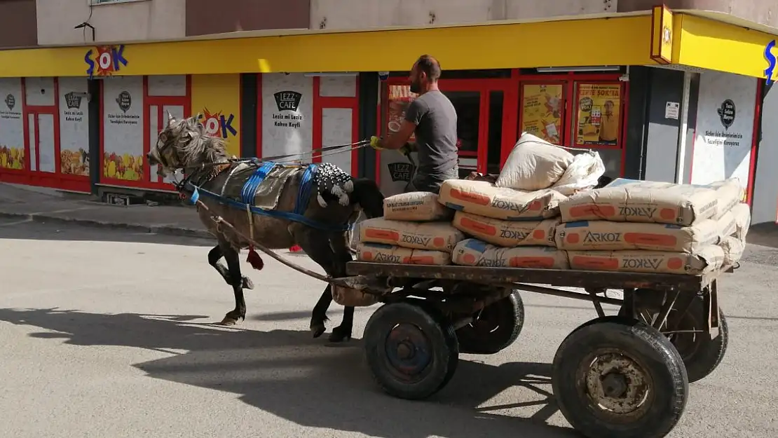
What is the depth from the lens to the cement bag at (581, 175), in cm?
490.6
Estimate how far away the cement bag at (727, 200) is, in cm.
485.9
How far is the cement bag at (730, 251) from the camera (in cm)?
468.8
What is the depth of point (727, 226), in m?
4.688
